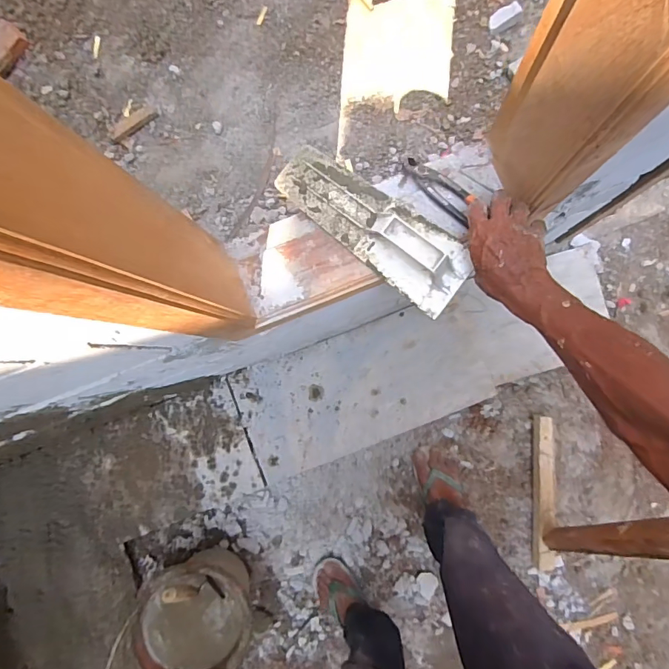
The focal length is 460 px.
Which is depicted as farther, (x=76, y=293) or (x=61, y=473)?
(x=61, y=473)

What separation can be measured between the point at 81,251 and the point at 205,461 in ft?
3.551

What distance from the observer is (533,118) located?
0.472m

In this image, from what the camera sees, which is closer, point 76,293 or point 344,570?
point 76,293

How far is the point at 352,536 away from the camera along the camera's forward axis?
4.243 feet

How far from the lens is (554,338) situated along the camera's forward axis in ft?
1.459

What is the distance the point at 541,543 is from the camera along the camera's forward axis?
1215 mm

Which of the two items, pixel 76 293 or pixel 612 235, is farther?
pixel 612 235

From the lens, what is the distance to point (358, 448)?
1.243 m

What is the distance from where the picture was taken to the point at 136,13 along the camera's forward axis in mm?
1388

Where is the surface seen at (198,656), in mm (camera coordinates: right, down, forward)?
(-316, 763, 1141)

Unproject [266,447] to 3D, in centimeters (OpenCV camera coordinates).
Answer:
(-17.9, 30.3, 126.6)

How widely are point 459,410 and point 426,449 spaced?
143 millimetres

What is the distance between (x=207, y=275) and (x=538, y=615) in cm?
61.1

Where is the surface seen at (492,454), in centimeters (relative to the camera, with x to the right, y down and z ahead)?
(44.3, 33.3, 125.2)

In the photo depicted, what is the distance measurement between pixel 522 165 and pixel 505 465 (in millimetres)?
950

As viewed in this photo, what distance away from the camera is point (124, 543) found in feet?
4.220

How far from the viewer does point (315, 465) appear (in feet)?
4.132

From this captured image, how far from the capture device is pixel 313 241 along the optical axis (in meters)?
0.643

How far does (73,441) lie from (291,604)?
2.411 ft

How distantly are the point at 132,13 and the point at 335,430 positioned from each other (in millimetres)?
1380
